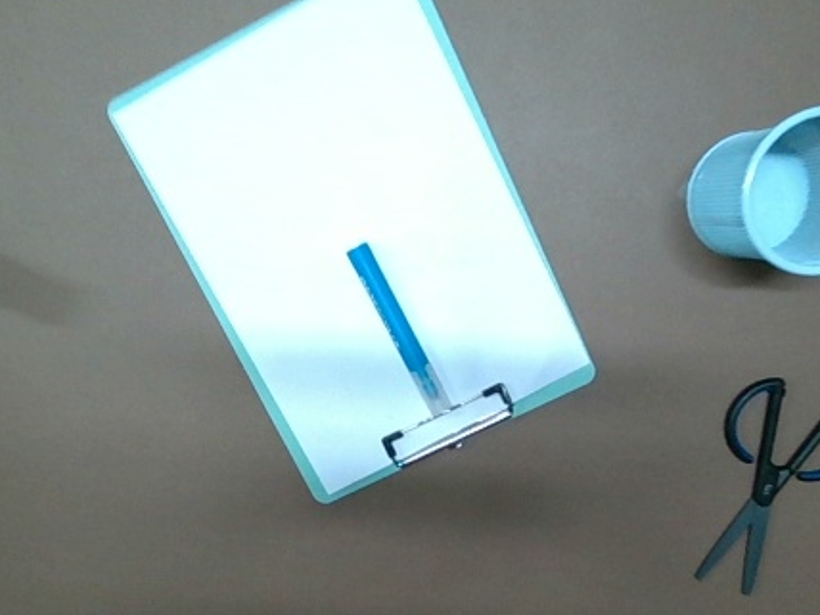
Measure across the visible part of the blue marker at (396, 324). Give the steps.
Actual span ≈ 12.8 cm
Opposite edges: (356, 247), (442, 412)
Apparent span = √((442 - 356)² + (412 - 247)²) = 186 px
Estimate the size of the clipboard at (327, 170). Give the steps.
Actual span ≈ 30.8 cm
Opposite edges: (254, 23), (462, 439)
Apparent span = √((462 - 254)² + (439 - 23)²) = 465 px
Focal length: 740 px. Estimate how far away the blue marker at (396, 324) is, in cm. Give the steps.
Depth = focal length × actual span / apparent span = 740 × 12.8 / 186 = 50.9 cm
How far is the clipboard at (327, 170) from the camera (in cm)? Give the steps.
Depth = focal length × actual span / apparent span = 740 × 30.8 / 465 = 49.0 cm
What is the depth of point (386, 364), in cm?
52.1
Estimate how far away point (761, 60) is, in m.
0.477
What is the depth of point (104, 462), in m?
0.542
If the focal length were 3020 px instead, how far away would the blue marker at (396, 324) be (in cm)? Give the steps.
Depth = focal length × actual span / apparent span = 3020 × 12.8 / 186 = 207.8 cm
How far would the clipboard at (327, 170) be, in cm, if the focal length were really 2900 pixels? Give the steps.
Depth = focal length × actual span / apparent span = 2900 × 30.8 / 465 = 192.1 cm
